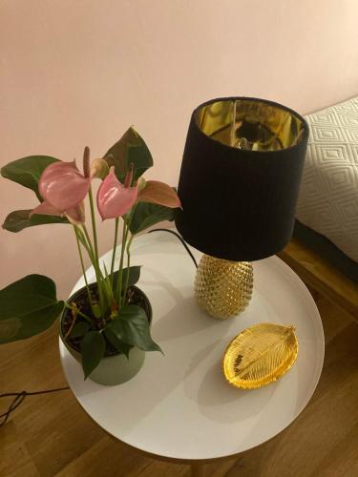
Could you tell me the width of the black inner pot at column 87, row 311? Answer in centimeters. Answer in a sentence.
The black inner pot at column 87, row 311 measures 12.7 centimeters across.
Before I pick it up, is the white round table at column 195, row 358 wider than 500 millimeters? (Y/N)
N
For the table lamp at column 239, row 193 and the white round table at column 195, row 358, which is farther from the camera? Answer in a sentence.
As for the table lamp at column 239, row 193 and the white round table at column 195, row 358, the farther away is the white round table.
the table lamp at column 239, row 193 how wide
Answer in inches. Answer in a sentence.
To fit around the table lamp at column 239, row 193, the fingers should spread 6.0 inches.
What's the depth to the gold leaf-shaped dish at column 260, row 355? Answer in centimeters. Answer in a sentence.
From the viewpoint of this photo, the gold leaf-shaped dish at column 260, row 355 is 94.6 centimeters away.
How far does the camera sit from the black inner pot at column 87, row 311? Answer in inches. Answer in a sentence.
The distance between the lens and the black inner pot at column 87, row 311 is 35.0 inches.
